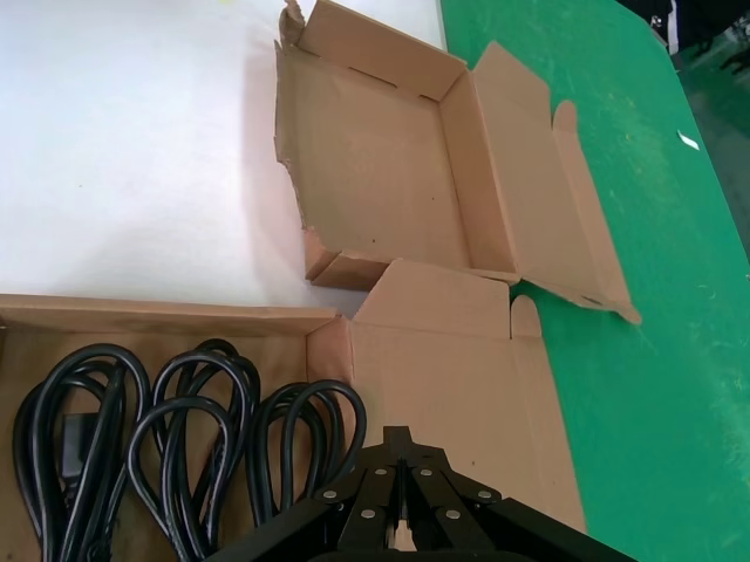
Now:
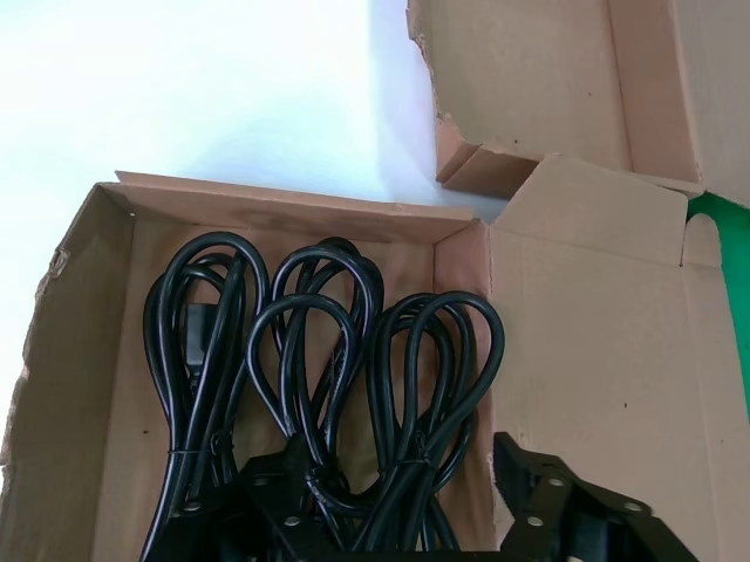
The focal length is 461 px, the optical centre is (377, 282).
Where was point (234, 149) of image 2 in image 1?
[113, 258]
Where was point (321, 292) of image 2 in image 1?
[200, 393]
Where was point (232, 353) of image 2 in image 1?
[111, 459]
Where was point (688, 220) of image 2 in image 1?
[512, 302]
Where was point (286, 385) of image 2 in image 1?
[167, 486]
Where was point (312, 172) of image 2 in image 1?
[190, 276]
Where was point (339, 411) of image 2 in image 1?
[220, 503]
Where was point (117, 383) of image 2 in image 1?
out of view
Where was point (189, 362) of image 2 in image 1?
[65, 474]
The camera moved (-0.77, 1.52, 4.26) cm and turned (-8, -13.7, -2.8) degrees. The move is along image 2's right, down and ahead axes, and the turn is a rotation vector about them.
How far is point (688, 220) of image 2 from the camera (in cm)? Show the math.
Same point in image 1: (512, 302)
Lens distortion: small
With the camera's turn undone = (512, 302) rotated by (8, 13.7, 2.8) degrees = (644, 246)
Disparity in x = 644 - 688 = -44 px
Pixels from centre = 644 - 377 = 267 px
Depth = (focal length * move right - pixels from centre * move ahead) / disparity = (461 * (-0.77) - 267 * 4.26) / (-44) = (-354.97 - 1137.42) / (-44) = -1492.39 / (-44) = 33.9 cm
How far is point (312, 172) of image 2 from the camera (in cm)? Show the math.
Same point in image 1: (190, 276)
Lens distortion: small
With the camera's turn undone = (190, 276) rotated by (8, 13.7, 2.8) degrees = (310, 207)
Disparity in y = 207 - 172 = 35 px
Pixels from centre = 207 - 282 = -75 px
Depth = (focal length * move down - pixels from centre * move ahead) / disparity = (461 * 1.52 - (-75) * 4.26) / 35 = (700.72 - (-319.5)) / 35 = 1020.22 / 35 = 29.1 cm
